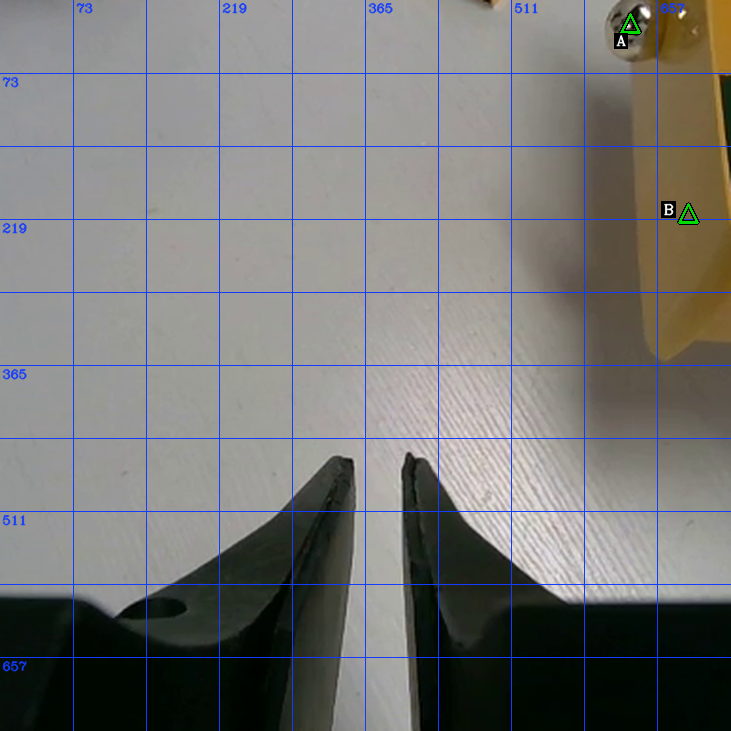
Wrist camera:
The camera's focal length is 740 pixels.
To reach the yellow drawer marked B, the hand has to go right.
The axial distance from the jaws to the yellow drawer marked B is 10.5 centimetres.
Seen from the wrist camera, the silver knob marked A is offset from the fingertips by 8.3 centimetres right.
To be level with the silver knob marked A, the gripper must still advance 18.2 centimetres.
